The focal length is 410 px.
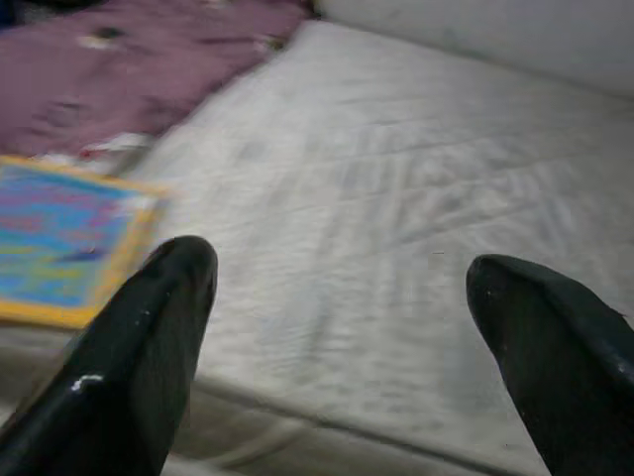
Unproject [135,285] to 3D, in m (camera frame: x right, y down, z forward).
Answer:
(-0.032, 0.008, 0.072)

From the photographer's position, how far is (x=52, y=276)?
1.038 ft

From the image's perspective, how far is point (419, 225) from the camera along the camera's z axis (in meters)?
0.49

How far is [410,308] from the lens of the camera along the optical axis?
14.89 inches

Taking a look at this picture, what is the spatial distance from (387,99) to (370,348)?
0.63 m

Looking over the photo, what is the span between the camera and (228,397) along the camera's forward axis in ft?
0.94

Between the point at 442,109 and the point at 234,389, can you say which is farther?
the point at 442,109

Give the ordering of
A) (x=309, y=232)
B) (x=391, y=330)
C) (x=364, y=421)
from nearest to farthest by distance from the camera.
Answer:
(x=364, y=421), (x=391, y=330), (x=309, y=232)

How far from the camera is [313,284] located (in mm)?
381

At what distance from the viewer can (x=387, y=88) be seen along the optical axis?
34.74 inches

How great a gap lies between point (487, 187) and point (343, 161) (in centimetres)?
22.3

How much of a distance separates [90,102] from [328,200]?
33.4 cm

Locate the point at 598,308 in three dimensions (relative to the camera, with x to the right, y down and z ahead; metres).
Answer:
(0.047, 0.011, 0.067)

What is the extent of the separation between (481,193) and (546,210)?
0.320 ft

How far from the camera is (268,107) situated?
0.68 metres

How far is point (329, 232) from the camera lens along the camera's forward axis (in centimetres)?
44.6

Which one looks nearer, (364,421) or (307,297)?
(364,421)

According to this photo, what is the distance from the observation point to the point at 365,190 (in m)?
0.53

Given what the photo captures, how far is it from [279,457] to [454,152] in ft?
1.85

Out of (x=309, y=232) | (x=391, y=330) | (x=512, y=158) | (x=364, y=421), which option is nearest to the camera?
(x=364, y=421)

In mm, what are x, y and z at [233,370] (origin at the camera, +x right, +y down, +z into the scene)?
(-62, 97, 300)

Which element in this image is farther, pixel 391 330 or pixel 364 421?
pixel 391 330

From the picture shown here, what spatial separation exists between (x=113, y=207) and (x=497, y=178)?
54.2cm
